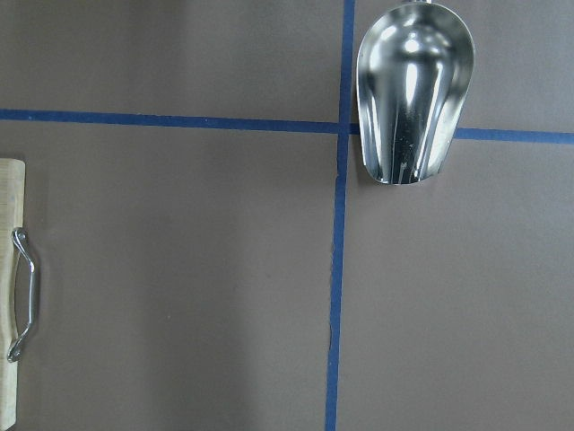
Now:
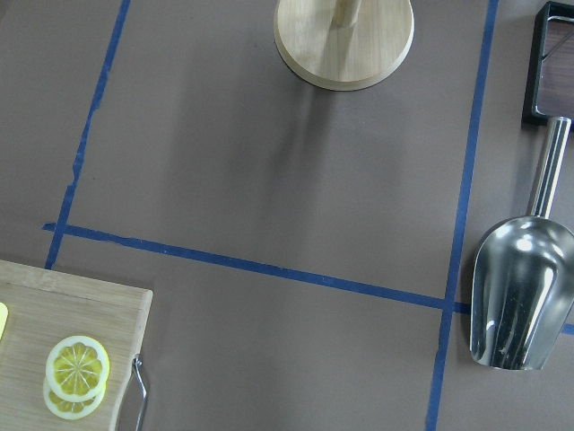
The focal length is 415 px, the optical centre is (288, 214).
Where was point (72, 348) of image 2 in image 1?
out of view
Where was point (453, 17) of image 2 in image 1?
out of view
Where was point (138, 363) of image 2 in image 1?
[19, 235]
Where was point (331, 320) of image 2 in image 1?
[221, 162]
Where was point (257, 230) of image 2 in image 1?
[127, 79]
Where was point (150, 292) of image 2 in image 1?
[19, 162]
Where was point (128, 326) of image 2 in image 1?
[0, 199]
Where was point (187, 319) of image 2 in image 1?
[67, 185]
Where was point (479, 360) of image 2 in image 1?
[379, 179]
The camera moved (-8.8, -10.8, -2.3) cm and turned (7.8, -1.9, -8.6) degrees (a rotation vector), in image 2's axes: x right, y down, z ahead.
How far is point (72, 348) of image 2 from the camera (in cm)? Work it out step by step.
Match in image 1: out of view, so can't triangulate
Depth by eye ≈ 38.8 cm
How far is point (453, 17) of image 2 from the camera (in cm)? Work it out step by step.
Match in image 1: out of view, so can't triangulate
Depth by eye ≈ 45.9 cm
